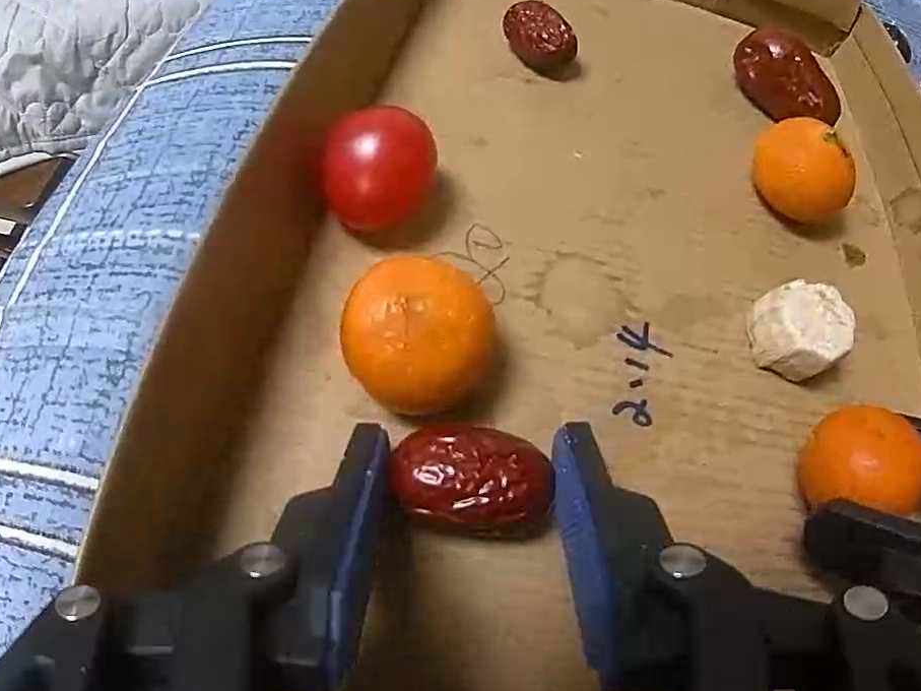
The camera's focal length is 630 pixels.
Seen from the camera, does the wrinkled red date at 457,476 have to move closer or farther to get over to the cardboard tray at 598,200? Farther.
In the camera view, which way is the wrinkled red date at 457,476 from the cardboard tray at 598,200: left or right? Left.
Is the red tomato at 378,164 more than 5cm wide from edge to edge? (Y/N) N.
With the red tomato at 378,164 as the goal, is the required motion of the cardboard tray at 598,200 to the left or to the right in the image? Left.
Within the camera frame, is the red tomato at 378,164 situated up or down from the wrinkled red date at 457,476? Up.
